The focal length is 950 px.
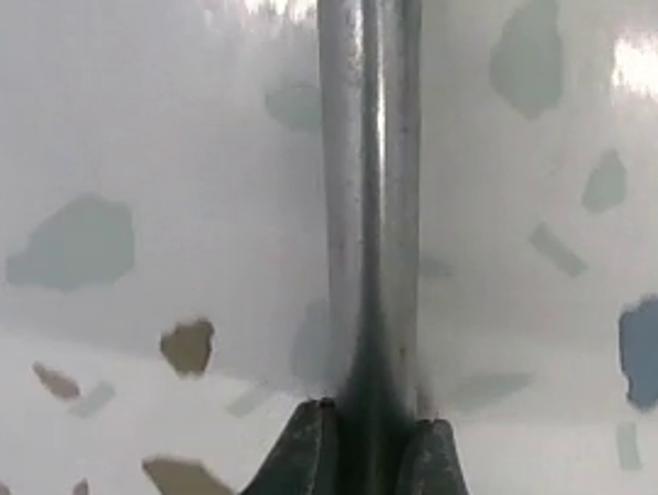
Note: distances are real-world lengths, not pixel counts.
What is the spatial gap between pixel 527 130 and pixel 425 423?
4.4cm

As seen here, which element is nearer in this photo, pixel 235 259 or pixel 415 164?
pixel 415 164

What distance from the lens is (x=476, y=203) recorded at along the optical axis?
0.440 feet

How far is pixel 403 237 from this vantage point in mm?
122

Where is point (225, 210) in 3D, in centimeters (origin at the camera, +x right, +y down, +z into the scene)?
(-1.5, -0.5, 14.2)

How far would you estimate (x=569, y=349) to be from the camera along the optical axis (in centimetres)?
14.5

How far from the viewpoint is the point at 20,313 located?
0.519 feet

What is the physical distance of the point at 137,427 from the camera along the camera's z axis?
0.552 ft

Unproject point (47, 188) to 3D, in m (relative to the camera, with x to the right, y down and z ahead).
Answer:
(-0.041, -0.009, 0.145)

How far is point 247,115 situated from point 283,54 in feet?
0.04

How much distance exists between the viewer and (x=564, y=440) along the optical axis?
155mm

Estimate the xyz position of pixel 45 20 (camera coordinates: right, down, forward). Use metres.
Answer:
(-0.037, -0.030, 0.130)

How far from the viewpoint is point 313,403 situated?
14.5 cm

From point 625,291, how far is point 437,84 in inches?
1.68

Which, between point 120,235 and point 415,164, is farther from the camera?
point 120,235

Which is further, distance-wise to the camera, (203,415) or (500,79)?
(203,415)

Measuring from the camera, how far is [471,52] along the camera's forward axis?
0.12 m

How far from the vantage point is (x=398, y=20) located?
0.11 meters

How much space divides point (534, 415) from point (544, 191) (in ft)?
0.14

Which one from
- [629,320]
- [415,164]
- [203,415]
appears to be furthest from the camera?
[203,415]

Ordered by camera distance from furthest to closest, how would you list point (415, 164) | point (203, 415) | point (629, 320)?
point (203, 415) → point (629, 320) → point (415, 164)
